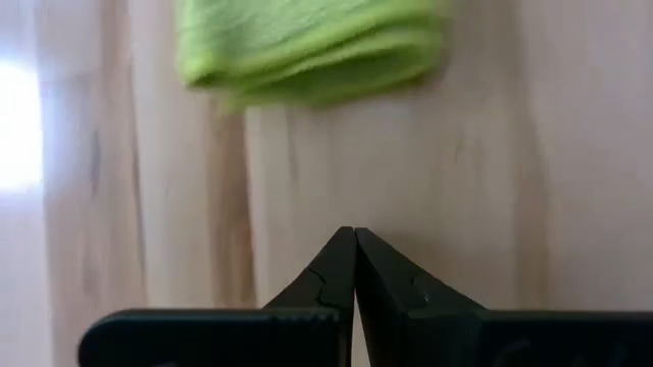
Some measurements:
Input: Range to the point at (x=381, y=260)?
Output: Depth: 0.079 m.
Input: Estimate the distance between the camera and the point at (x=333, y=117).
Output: It's roughly 0.117 m from the lens.
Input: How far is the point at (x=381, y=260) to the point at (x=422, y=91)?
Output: About 0.064 m, straight-line.
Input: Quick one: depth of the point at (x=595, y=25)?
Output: I'd say 0.106 m.
